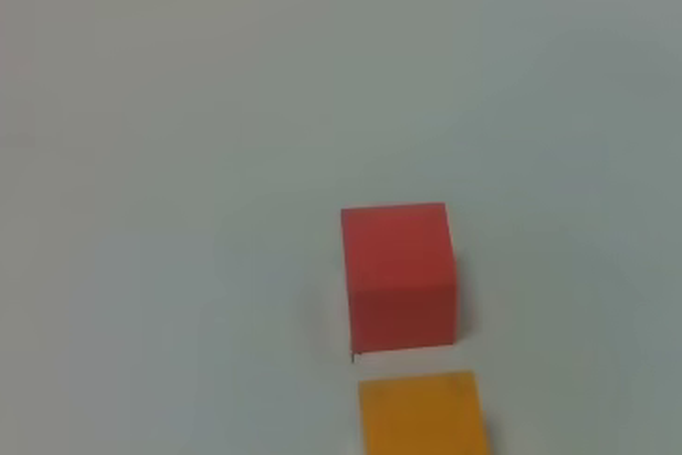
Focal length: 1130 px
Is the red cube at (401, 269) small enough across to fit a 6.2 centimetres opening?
Yes.
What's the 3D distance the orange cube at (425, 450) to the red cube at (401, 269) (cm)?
7.4 centimetres.
